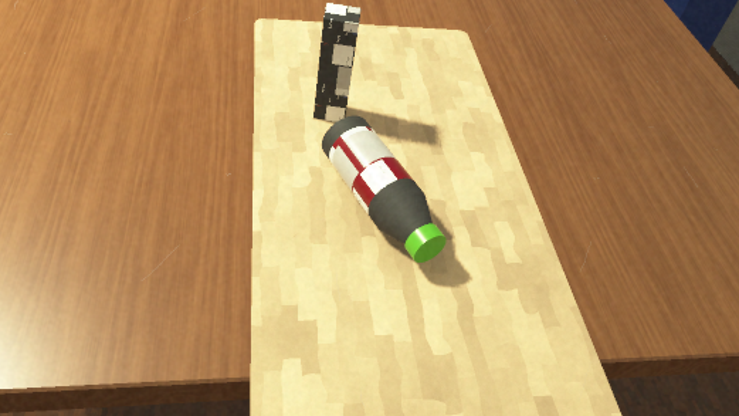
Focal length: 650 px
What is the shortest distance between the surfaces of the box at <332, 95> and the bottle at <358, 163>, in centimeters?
4.0 cm.
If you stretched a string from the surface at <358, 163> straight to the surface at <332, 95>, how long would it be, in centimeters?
10.1 cm.
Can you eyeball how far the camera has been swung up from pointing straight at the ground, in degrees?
43°.
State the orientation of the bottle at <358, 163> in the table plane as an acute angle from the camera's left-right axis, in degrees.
60°.
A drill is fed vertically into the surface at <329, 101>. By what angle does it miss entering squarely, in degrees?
90°.
